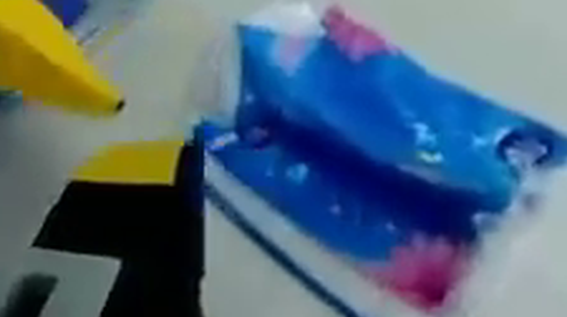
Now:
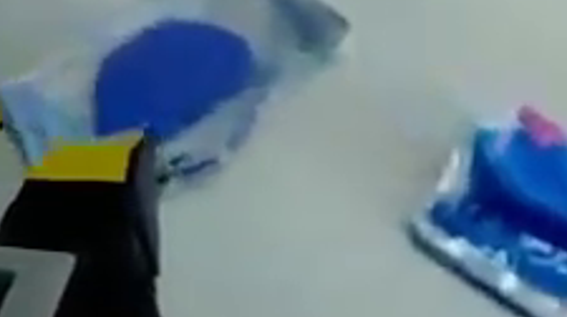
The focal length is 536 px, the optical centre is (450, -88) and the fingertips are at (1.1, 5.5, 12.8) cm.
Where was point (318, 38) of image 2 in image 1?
out of view
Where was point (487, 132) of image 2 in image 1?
[262, 34]
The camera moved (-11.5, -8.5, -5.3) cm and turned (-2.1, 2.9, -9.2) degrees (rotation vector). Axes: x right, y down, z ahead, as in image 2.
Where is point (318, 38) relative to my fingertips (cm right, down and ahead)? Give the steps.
In image 1: out of view, so can't triangulate
Depth by eye ≈ 31.7 cm
Right of the camera ≈ -8.1 cm
Down from the camera ≈ 7.8 cm
Offset = (right, down, depth) - fingertips = (-8.1, 7.8, 31.7) - (1.1, 5.5, 12.8) = (-9.2, 2.3, 18.9) cm
Between the fingers? no
